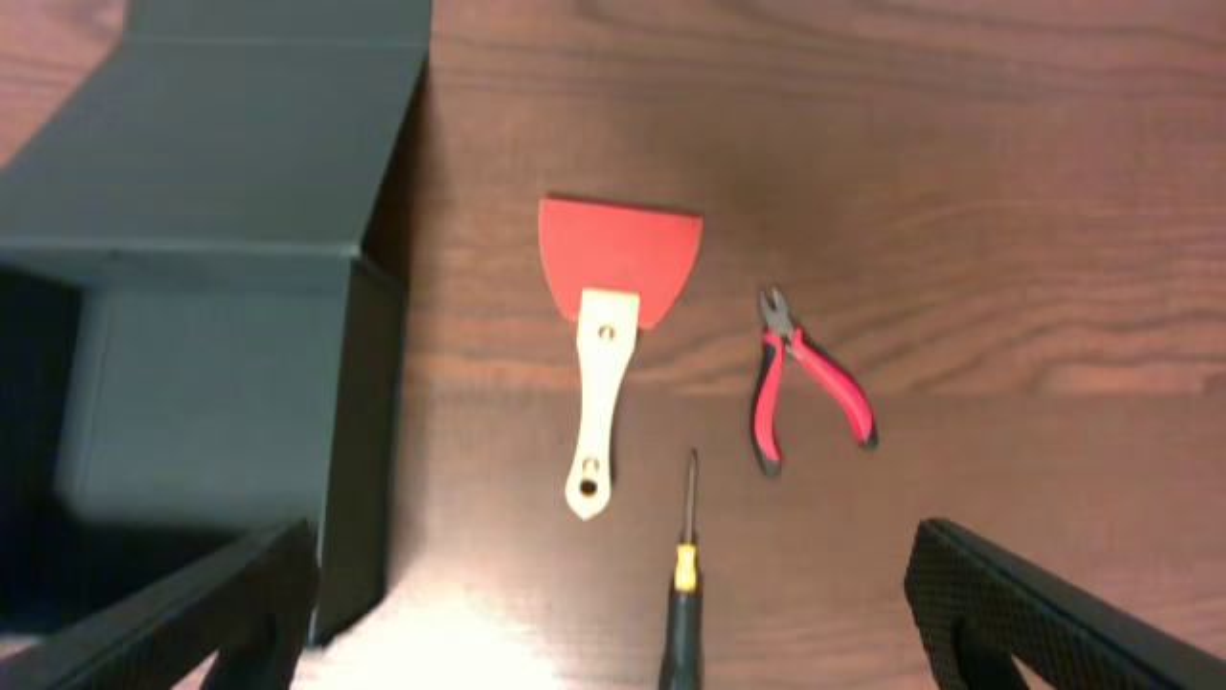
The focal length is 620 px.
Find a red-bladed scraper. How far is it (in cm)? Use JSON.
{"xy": [613, 365], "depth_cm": 35.7}
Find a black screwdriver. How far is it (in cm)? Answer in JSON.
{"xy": [682, 574], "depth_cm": 34.2}
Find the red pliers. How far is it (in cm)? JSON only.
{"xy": [830, 382], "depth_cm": 36.3}
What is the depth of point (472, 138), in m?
0.40
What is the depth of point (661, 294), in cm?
36.5
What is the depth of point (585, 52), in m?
0.41
